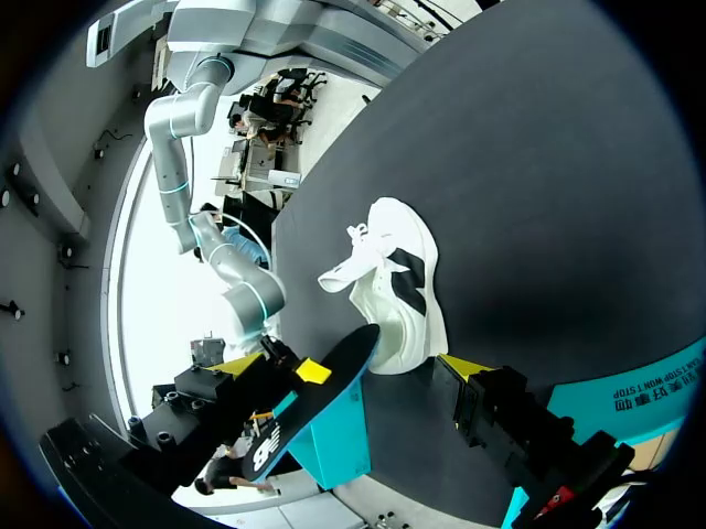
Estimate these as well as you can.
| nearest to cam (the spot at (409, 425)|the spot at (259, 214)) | The spot at (409, 425) |
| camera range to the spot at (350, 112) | 204 cm |
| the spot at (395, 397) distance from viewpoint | 41 cm |
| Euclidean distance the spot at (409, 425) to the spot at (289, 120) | 374 cm |
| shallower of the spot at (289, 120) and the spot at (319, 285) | The spot at (319, 285) |
